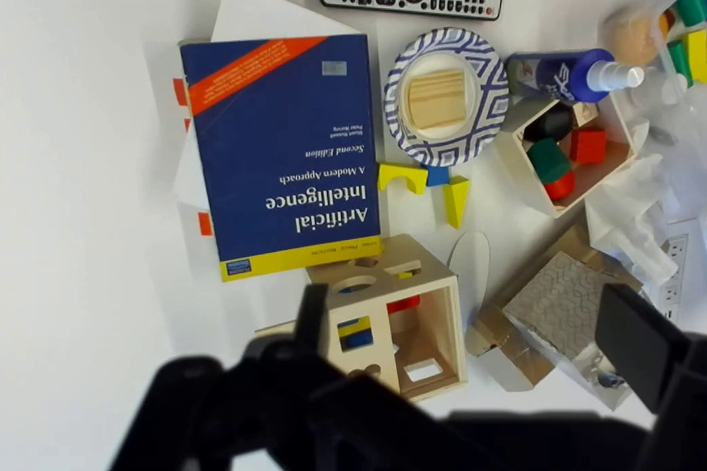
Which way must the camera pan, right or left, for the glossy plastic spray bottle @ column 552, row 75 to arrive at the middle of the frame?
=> right
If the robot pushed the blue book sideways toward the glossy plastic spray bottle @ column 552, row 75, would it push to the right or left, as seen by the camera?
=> right
